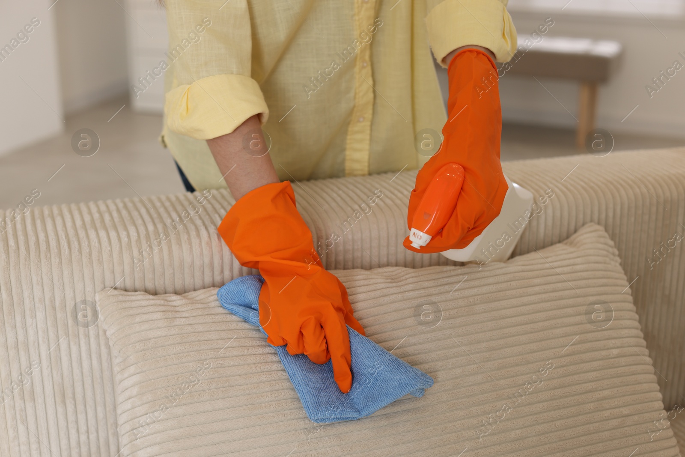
1. distance from the orange rubber glove at 293,279 to the light wood furniture at 569,66?
about 2733 mm
2. How far does the camera sit from the light wood furniture?
about 3494 mm
3. Which of these two is further from the camera: the white bottle body, the blue microfiber cloth?
the white bottle body
4. What is the length of the orange spray trigger at its widest or tallest, whichever is longer?
about 92 mm
5. The orange spray trigger width?
about 33 mm
